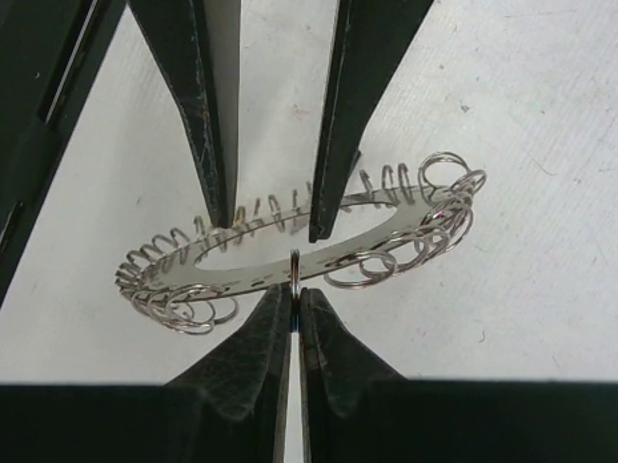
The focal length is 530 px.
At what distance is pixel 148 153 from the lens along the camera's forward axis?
34.3 cm

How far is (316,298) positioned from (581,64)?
0.987 ft

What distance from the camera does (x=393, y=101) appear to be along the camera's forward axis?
0.34 m

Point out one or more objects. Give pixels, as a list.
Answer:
- keyring (243, 254)

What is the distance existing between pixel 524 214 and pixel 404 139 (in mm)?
99

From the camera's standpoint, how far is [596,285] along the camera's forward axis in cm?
37.2

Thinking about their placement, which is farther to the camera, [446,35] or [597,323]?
[597,323]

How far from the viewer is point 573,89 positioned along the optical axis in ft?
1.13

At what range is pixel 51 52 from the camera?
1.082ft

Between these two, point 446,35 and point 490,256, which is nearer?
point 446,35

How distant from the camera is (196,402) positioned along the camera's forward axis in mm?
40

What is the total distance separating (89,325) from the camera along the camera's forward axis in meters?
0.37

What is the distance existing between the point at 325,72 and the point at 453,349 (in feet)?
0.70

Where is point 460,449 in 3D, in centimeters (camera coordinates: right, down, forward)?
(0.9, 1.3, 3.1)

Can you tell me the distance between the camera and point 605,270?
37.0 centimetres

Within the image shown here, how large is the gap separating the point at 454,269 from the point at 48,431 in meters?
0.36

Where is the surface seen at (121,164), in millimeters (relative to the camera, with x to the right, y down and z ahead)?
(-123, -44, 344)
